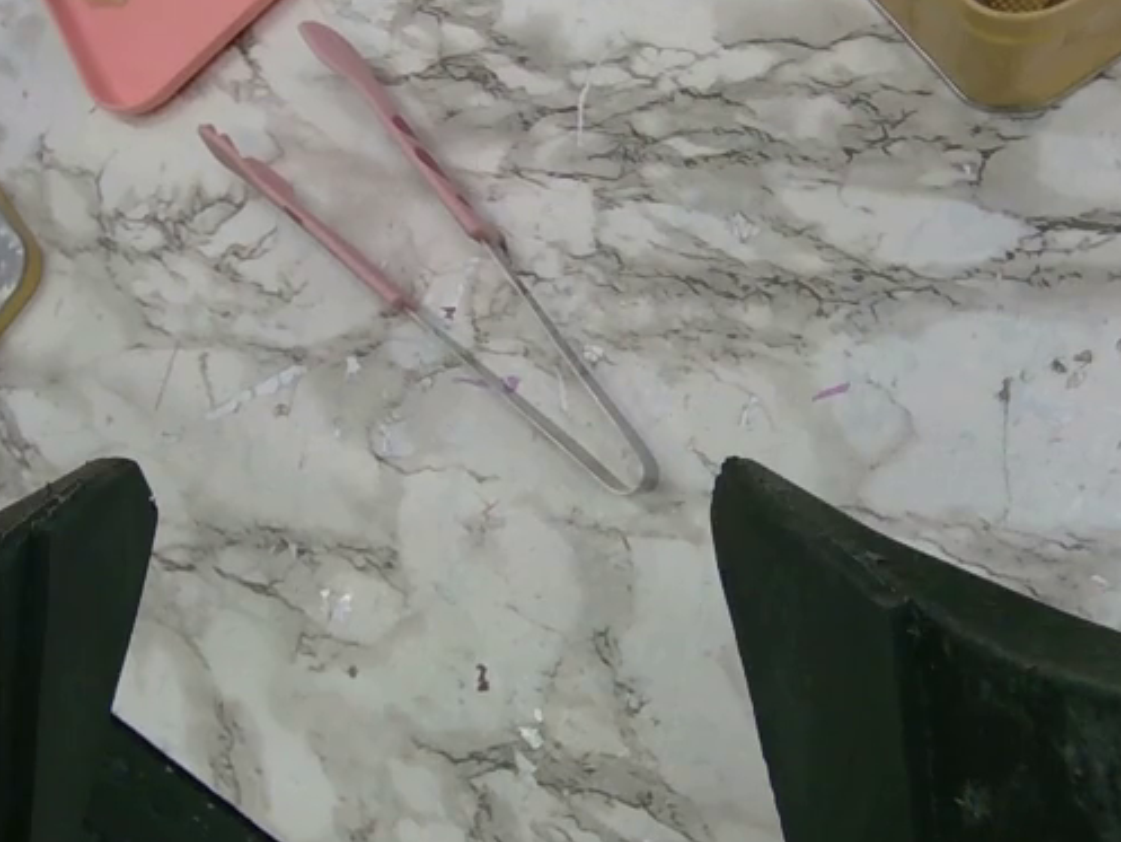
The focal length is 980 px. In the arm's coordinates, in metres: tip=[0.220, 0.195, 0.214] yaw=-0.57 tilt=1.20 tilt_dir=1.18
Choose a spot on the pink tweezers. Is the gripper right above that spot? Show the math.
Pink tweezers: at (332, 50)
Where the gripper would land: (705, 567)
Gap right in the image ≈ -0.125 m
Gap up in the image ≈ 0.206 m
Image right, in the arm's axes = (cos(yaw), sin(yaw)) = (cos(-0.57), sin(-0.57)) = (0.842, -0.540)
Image up, in the arm's axes = (-sin(yaw), cos(yaw)) = (0.540, 0.842)
Move = gap right · image right + gap up · image up = -0.125 · (0.842, -0.540) + 0.206 · (0.540, 0.842) = (0.006, 0.241) m
Goal = tip + move = (0.220, 0.195) + (0.006, 0.241) = (0.226, 0.436) m
Length of the move = √(0.006² + 0.241²) = 0.241 m
Lined up (within 0.02 m)? 0.241 ≥ 0.02, so no
